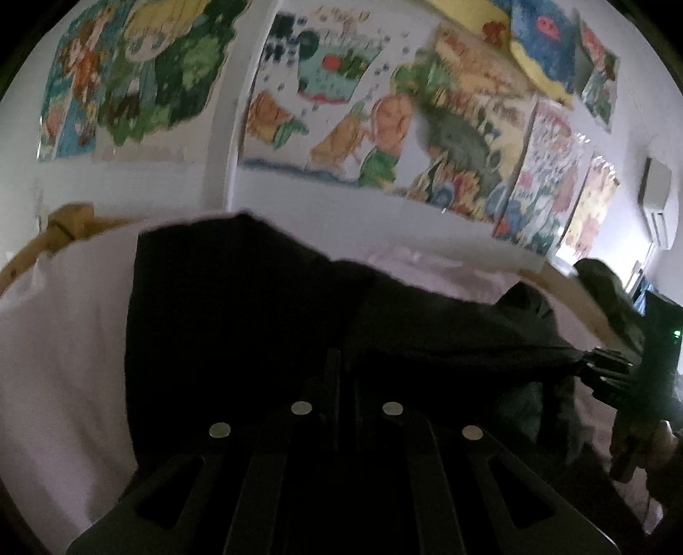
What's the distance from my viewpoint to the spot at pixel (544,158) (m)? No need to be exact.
0.42 metres
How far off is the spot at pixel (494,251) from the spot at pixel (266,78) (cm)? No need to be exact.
59 centimetres
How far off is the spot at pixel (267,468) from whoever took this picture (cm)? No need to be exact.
5 centimetres
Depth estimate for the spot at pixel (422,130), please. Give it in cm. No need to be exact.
38 centimetres
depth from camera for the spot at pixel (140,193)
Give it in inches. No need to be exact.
13 inches
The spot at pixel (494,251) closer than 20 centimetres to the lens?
No
